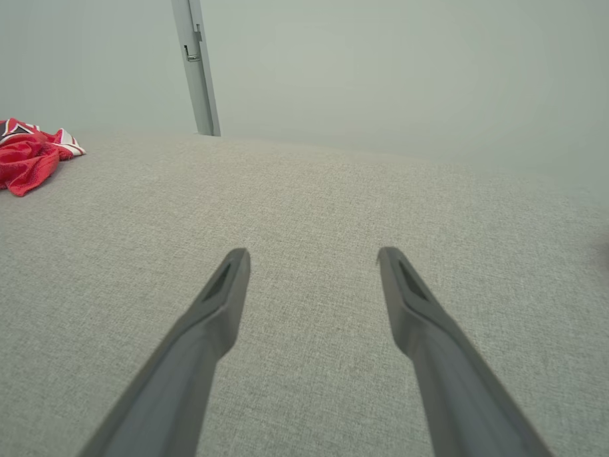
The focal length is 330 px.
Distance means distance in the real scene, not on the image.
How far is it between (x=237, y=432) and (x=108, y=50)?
0.941m

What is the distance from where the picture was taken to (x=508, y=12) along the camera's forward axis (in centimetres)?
52.5

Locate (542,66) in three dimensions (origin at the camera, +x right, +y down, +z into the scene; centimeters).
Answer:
(40.7, -27.7, 55.0)

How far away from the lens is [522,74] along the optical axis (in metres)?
0.566

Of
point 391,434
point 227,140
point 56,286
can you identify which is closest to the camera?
point 391,434

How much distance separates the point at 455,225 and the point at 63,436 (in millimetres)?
309

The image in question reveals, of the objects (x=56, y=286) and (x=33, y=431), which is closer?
(x=33, y=431)

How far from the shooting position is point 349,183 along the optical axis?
348mm

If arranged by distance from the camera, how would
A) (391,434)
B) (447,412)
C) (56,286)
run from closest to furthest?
(447,412) → (391,434) → (56,286)

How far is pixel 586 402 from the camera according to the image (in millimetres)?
165

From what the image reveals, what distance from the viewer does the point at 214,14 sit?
0.667 metres

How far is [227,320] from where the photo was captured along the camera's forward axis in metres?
0.079

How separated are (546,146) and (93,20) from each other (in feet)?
3.368

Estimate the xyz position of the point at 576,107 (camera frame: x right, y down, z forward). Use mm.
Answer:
(480, -214, 568)

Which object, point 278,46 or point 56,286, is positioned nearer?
point 56,286

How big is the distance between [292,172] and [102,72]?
2.508 ft

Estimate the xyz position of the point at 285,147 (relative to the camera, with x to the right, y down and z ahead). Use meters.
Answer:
(-0.025, -0.107, 0.434)

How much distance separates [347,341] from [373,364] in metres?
0.020

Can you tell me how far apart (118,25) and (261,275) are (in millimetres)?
825

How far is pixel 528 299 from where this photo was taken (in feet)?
0.711

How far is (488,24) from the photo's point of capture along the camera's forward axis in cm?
54.3

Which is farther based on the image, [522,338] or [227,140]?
[227,140]

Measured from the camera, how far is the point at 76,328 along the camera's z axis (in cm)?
21.4
